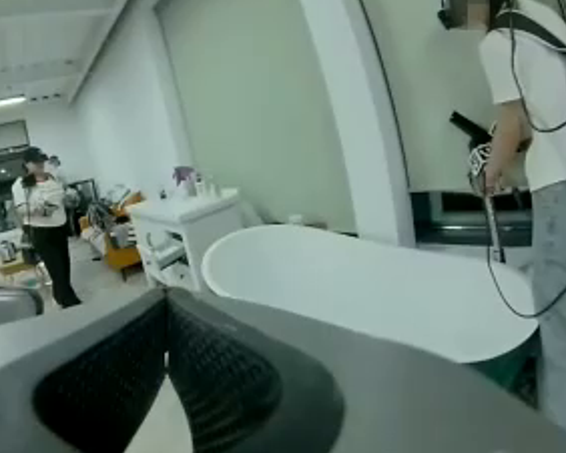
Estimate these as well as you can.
Q1. Looking at this photo, would you say the surface at (109,71) is nearer to the camera than the surface at (255,139)? Write 1 for yes and 0 for no.
A1. 0

Q2. Looking at this photo, would you say the surface at (149,149) is nearer to the camera than the surface at (163,229)? Write 1 for yes and 0 for no.
A2. 0

Q3. Looking at this photo, would you say the surface at (438,303) is nearer to the camera than the surface at (201,253)? Write 1 for yes and 0 for no.
A3. 1

Q4. how far the surface at (201,253) from the surface at (149,149)
(in feet) Use a full sentence.
A4. The direct distance between the surface at (201,253) and the surface at (149,149) works out to 4.8 feet.

Q5. Looking at this photo, what's the depth of the surface at (197,247) (feet)? Use a full sentence.
A5. From the lens, the surface at (197,247) is about 6.1 feet away.

Q6. Between the surface at (109,71) and the surface at (255,139), how far is it (feet)? Use a full sentence.
A6. The actual distance between the surface at (255,139) and the surface at (109,71) is close to 7.6 feet.

Q7. how far apart the surface at (197,247) and the surface at (163,229)
(in feet) Use a full sentence.
A7. A string stretched from the surface at (197,247) to the surface at (163,229) would measure 1.0 feet.

